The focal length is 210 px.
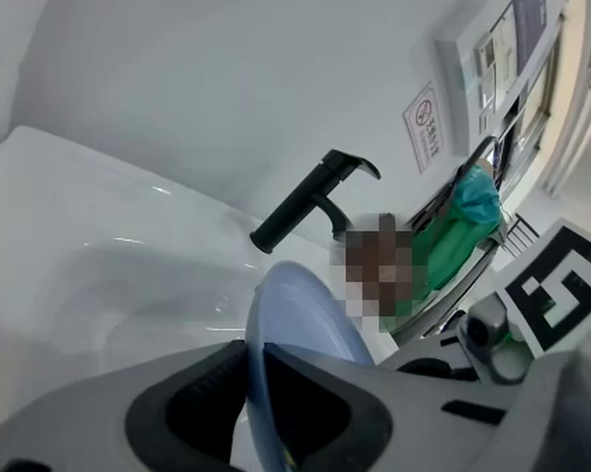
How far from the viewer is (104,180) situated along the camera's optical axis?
0.498 ft

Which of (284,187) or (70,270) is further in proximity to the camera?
(284,187)

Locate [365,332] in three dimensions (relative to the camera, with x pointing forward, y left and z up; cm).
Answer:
(42.2, -15.5, -20.2)

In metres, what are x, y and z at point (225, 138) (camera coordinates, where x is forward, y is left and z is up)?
(0.272, 0.096, 0.143)

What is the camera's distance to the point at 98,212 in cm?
13.2

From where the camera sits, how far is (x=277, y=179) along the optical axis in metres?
0.370

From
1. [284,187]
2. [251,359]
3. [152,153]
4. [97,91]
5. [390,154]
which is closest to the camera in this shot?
[251,359]

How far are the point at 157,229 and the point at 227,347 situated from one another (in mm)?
156

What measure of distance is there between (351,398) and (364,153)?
45.7 centimetres

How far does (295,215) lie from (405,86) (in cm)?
36.5

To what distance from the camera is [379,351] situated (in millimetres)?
405

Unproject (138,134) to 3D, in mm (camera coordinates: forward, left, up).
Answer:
(200, 191, 133)

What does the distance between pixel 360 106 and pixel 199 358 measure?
43.0 cm

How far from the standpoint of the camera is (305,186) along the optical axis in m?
0.284

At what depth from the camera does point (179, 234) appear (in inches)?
8.09

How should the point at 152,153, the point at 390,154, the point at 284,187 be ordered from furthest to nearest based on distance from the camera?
the point at 390,154
the point at 284,187
the point at 152,153

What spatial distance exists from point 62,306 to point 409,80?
2.066 ft

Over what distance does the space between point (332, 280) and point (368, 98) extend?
379mm

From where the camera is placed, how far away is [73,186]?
0.389 feet

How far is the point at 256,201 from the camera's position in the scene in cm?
38.0

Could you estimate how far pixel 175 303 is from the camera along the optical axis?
0.702 ft

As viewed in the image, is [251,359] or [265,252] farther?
[265,252]

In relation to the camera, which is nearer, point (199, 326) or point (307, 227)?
point (199, 326)
